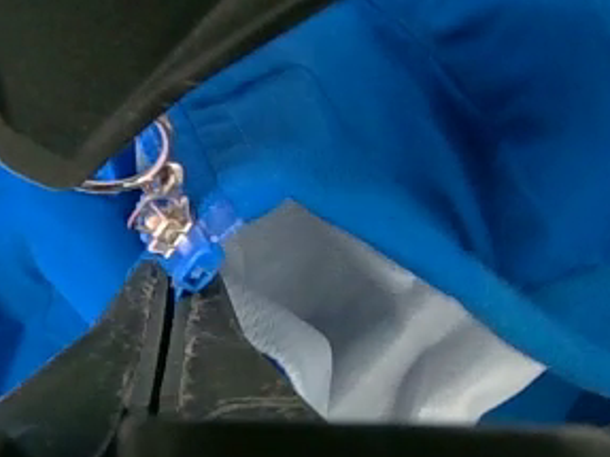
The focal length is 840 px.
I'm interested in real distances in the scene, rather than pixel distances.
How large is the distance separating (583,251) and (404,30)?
0.088 metres

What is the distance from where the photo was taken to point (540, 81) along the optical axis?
0.260m

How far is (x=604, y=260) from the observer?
0.801ft

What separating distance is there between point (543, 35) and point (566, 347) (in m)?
0.101

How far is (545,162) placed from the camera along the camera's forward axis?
0.255 metres

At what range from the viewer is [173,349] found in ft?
0.333

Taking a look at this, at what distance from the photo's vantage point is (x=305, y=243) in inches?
12.05

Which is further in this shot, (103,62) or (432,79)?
(432,79)

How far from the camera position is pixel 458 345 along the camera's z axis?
1.004 ft

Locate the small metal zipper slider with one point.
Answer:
(164, 226)

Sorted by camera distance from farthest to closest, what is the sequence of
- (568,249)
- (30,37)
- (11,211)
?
1. (11,211)
2. (568,249)
3. (30,37)

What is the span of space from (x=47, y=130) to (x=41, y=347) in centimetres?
21.8

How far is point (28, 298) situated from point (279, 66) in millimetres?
132

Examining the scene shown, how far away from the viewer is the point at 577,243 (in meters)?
0.246

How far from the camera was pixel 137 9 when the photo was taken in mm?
89

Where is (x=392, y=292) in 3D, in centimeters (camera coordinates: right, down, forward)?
(3.0, 2.2, 29.8)

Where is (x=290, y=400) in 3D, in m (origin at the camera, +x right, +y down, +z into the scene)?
(-0.002, 0.018, 0.088)

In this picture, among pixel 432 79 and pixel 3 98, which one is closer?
pixel 3 98
